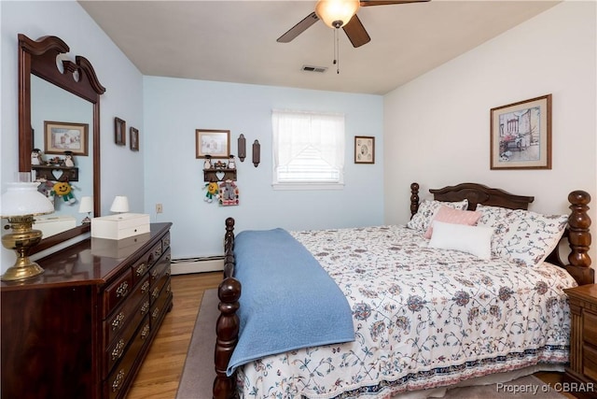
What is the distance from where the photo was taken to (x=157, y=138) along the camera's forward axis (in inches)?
140

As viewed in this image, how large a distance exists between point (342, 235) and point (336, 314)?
1.58 meters

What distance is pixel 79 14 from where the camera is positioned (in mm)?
2064

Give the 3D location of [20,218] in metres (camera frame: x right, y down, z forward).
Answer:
(-1.28, 0.09, 1.26)

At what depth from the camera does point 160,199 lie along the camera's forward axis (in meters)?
3.60

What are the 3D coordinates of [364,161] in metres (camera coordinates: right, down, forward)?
(1.03, -0.60, 4.32)

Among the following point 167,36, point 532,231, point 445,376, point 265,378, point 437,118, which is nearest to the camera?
point 265,378

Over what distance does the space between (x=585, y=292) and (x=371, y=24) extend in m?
2.43

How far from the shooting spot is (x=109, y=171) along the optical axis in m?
2.55

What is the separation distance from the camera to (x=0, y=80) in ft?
4.43

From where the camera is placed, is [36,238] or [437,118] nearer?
[36,238]

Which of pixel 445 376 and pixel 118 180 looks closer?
pixel 445 376

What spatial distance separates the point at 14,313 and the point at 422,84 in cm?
418

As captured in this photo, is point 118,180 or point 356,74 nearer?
point 118,180

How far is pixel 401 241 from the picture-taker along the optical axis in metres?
2.62

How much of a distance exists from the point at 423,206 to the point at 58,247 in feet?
10.9

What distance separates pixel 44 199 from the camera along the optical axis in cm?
129

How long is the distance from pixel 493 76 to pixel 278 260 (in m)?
2.68

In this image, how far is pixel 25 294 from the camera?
1.22m

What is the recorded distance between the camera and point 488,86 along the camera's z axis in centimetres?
270

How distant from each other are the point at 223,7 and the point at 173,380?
2.70m

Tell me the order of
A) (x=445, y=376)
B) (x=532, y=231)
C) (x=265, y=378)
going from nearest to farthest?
(x=265, y=378), (x=445, y=376), (x=532, y=231)

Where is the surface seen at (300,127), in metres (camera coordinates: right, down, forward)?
(0.03, -1.04, 3.98)
